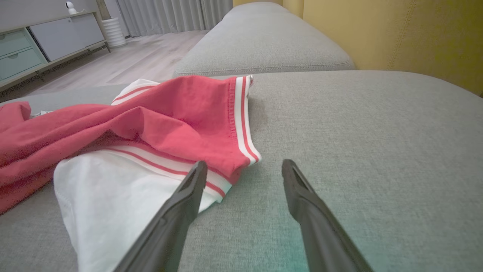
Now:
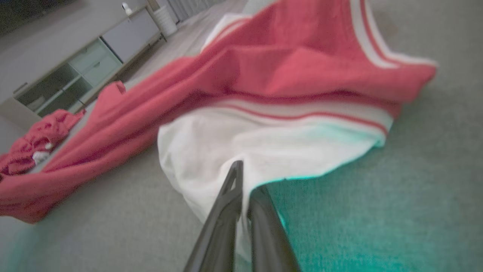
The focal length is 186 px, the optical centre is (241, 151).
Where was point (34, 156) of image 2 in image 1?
out of view
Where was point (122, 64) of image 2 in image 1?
[48, 62]
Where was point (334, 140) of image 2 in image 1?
hidden
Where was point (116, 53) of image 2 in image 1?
[43, 49]
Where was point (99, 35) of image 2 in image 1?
[26, 26]
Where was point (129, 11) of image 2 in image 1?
[72, 11]
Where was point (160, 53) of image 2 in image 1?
[99, 62]
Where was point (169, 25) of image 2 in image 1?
[117, 36]
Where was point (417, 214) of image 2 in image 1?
[221, 261]
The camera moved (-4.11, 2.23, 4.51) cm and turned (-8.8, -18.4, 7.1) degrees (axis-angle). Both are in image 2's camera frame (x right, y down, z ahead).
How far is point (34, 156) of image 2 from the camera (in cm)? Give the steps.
Match in image 1: out of view, so can't triangulate
Depth ≈ 32.3 cm
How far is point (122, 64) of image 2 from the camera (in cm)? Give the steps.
Match in image 1: (48, 62)
Lens distortion: too large to triangulate
Depth ≈ 204.6 cm
